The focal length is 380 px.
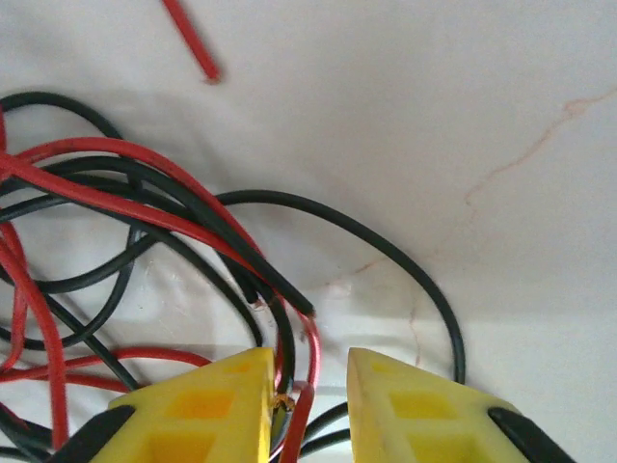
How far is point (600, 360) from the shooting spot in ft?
0.34

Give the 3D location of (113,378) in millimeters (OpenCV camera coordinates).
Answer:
(-67, 51, 129)

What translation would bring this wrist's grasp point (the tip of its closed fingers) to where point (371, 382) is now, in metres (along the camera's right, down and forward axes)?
(0.011, -0.004, -0.020)

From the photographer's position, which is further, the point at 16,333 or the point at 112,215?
the point at 16,333

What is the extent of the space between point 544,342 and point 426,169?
2.35 inches

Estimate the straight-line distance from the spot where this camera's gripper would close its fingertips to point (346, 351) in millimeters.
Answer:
21

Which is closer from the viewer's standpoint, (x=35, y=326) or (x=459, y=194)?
(x=459, y=194)

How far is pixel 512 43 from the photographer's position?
0.258 ft

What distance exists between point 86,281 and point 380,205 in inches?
3.41

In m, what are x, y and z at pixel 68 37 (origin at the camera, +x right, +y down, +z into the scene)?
(-0.057, -0.046, 0.090)

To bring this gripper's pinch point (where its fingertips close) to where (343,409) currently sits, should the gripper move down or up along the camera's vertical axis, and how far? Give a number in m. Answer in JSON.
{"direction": "down", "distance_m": 0.021}

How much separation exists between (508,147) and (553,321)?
0.05 m

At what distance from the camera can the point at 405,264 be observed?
0.10 meters

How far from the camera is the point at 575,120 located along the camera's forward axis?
0.270 feet

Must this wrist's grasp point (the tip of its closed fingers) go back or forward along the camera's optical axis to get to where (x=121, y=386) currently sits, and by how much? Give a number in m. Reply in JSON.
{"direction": "forward", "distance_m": 0.035}

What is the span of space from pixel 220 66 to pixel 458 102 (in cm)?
5.5

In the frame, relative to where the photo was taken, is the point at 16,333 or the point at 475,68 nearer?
the point at 475,68

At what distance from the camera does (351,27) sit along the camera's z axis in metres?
0.08

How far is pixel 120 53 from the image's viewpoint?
9.0 cm

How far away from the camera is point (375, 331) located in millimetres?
109

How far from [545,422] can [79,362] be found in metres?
0.15

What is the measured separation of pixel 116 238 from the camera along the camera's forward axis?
0.11m

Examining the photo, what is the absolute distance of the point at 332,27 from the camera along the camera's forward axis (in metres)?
0.08

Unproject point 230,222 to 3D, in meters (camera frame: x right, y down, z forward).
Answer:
(-0.018, -0.002, 0.092)
